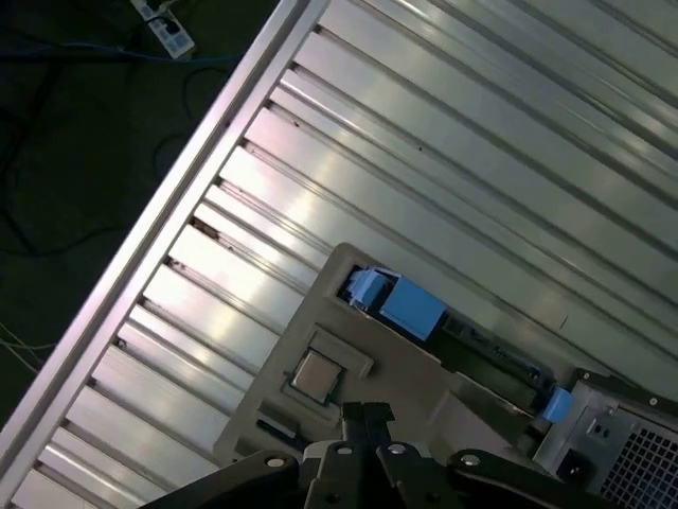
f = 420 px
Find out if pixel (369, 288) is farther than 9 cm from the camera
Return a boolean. true
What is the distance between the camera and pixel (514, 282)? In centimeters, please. The range from the camera to pixel (514, 282) is 36.5 cm.
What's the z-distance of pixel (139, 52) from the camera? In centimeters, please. The distance between the lens and pixel (139, 52) is 117.3 cm.
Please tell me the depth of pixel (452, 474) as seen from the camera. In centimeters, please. Pixel (452, 474) appears at a camera distance of 10.8 cm.
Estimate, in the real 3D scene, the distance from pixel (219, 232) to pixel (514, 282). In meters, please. The straight-line distance between pixel (219, 232) and pixel (514, 282) is 0.259 m.
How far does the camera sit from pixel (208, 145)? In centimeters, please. From the viewpoint of this photo, pixel (208, 145) is 36.3 cm away.
